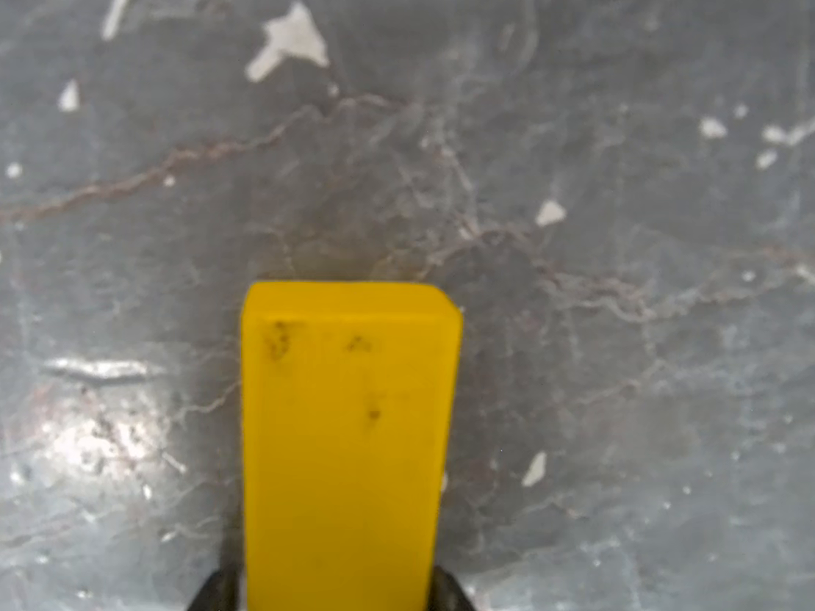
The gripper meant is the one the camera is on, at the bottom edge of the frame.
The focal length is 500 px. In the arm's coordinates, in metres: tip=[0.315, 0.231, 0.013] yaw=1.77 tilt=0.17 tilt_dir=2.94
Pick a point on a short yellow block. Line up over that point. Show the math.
Short yellow block: pixel (346, 467)
Going straight down, the gripper lands at: (344, 594)
Gap right in the picture ≈ -0.001 m
Gap up in the picture ≈ 0.036 m
Picture right, in the arm's axes = (cos(yaw), sin(yaw)) = (cos(1.77), sin(1.77)) = (-0.198, 0.980)
Picture up, in the arm's axes = (-sin(yaw), cos(yaw)) = (-0.980, -0.198)
Move = gap right * picture right + gap up * picture up = -0.001 * (-0.198, 0.980) + 0.036 * (-0.980, -0.198) = (-0.035, -0.008) m
Goal = tip + move = (0.315, 0.231) + (-0.035, -0.008) = (0.280, 0.223) m
Distance to move = sqrt((-0.035)^2 + (-0.008)^2) = 0.036 m
Already lined up (within 0.02 m)? 0.036 >= 0.02, so no
